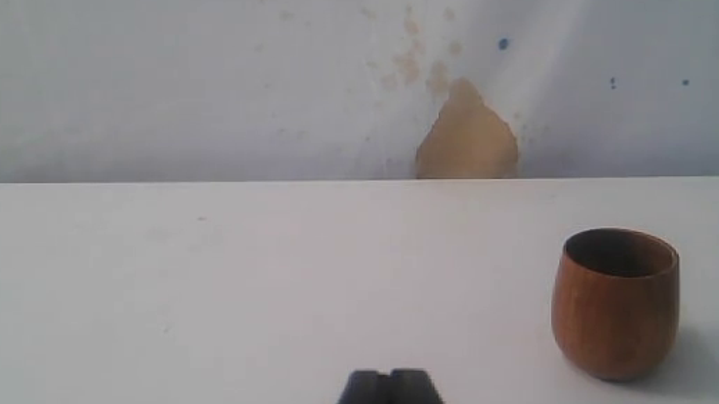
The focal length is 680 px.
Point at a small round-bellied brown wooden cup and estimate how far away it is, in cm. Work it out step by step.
Pixel: (615, 301)
Edge pixels: (609, 379), (622, 229)
Span in the image = sqrt((622 - 609)^2 + (379 - 229)^2) = 151 px
Real span: about 9.1 cm
Depth = focal length * real span / span in the image = 680 * 9.1 / 151 = 41.0 cm
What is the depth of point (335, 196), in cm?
67.7
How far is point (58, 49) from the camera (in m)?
0.678
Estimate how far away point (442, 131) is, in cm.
69.5
